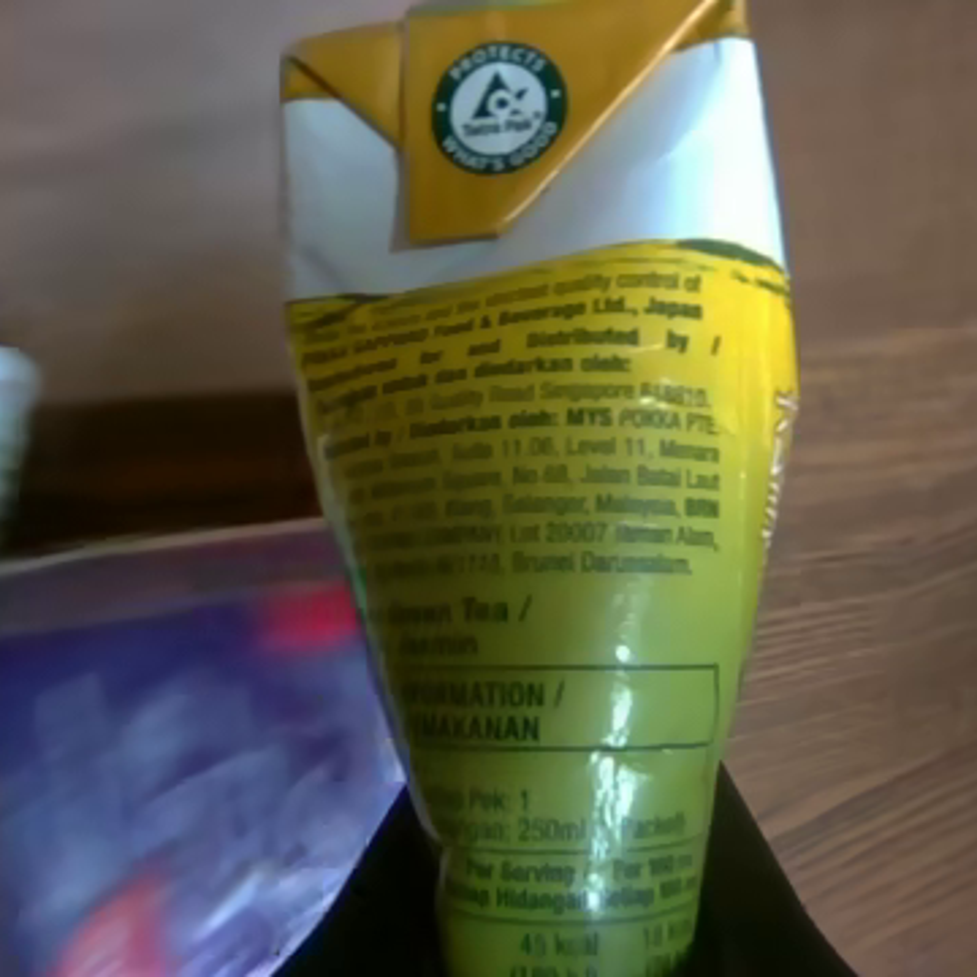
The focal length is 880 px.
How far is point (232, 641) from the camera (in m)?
0.19
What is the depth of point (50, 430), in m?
0.23
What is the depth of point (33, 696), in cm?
18.5
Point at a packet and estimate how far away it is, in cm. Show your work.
Position in the image: (544, 324)
Endpoints: (328, 510), (782, 469)
Span in pixels = sqrt((782 - 328)^2 + (510 - 469)^2) = 456 px
True span ≈ 3.4 cm
Distance from the camera = focal length * true span / span in pixels = 880 * 3.4 / 456 = 6.6 cm
